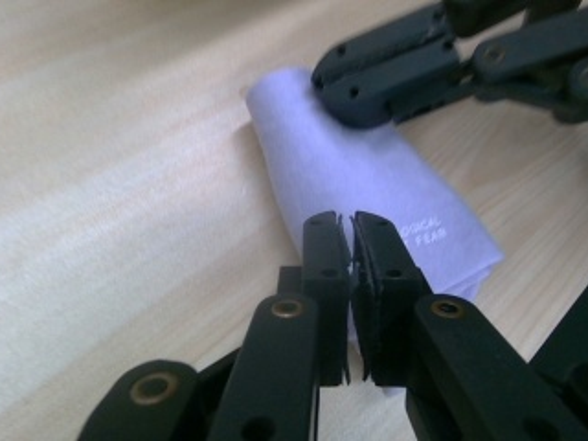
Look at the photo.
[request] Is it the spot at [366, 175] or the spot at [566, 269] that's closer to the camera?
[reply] the spot at [366, 175]
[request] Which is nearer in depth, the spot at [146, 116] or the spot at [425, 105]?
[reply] the spot at [425, 105]
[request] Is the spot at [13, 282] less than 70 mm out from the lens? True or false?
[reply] false
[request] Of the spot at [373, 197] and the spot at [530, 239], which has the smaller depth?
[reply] the spot at [373, 197]
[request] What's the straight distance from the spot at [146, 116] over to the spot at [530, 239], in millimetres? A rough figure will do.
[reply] roughly 168 mm
